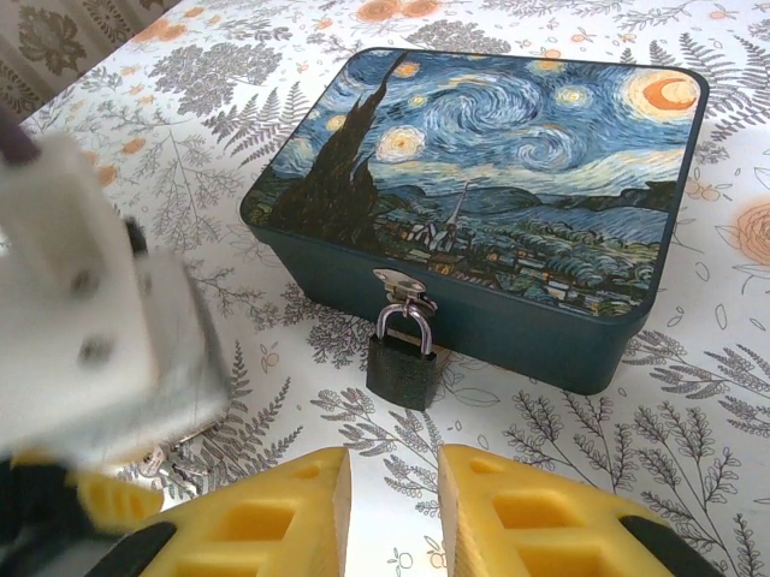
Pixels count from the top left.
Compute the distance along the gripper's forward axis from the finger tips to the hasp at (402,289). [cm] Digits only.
10.2

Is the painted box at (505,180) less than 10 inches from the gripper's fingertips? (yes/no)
Yes.

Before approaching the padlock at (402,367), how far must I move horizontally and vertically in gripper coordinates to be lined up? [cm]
right: 0.6, down: 4.7

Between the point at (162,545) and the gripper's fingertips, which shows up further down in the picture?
The point at (162,545).

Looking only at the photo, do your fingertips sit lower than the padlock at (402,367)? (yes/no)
Yes.

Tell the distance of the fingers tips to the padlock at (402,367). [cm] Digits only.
11.4

